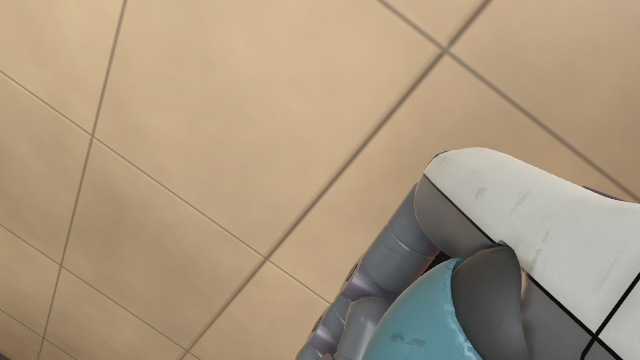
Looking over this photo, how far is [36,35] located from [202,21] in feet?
0.76

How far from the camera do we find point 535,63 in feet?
1.13

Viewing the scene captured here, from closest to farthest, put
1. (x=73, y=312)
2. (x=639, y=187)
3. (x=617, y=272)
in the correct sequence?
(x=617, y=272) → (x=639, y=187) → (x=73, y=312)

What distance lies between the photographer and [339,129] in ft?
1.44

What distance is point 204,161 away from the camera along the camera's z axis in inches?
20.70

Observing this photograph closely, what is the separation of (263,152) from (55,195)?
399 mm

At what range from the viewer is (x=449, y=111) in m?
0.39

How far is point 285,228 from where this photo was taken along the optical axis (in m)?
0.54

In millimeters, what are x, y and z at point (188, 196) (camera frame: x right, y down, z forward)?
(-173, 22, 571)

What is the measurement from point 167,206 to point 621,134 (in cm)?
52.2

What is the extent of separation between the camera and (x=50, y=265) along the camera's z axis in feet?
2.65

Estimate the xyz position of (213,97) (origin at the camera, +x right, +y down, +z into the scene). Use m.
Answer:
(-0.115, -0.089, 0.468)

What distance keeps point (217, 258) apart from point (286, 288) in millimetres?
109

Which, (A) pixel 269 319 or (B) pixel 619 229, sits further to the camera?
(A) pixel 269 319

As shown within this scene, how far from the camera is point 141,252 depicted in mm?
682

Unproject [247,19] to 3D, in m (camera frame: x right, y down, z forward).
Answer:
(-0.068, -0.150, 0.405)

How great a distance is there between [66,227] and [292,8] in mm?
564

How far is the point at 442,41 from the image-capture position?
0.36m

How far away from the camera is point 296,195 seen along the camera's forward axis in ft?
1.66

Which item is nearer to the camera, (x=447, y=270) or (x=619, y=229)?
(x=619, y=229)

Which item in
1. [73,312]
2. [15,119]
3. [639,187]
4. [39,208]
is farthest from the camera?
[73,312]

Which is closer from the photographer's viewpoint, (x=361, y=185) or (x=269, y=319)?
(x=361, y=185)

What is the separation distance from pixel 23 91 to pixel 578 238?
2.176 ft
